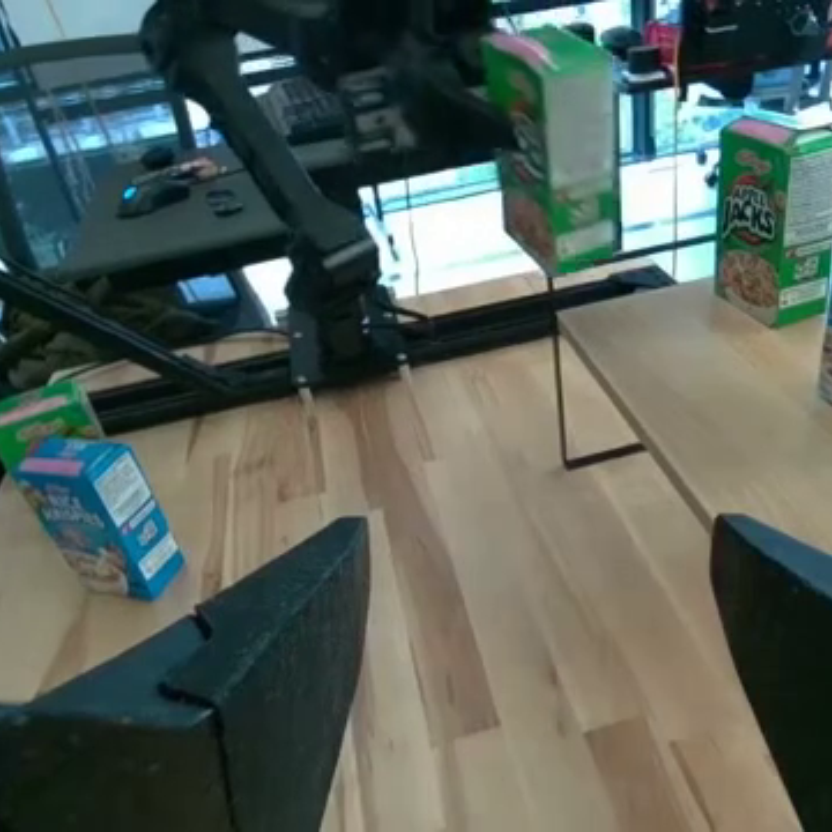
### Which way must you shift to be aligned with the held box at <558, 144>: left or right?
Right, that's it.

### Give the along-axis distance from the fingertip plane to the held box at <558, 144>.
Still 32.5 centimetres.

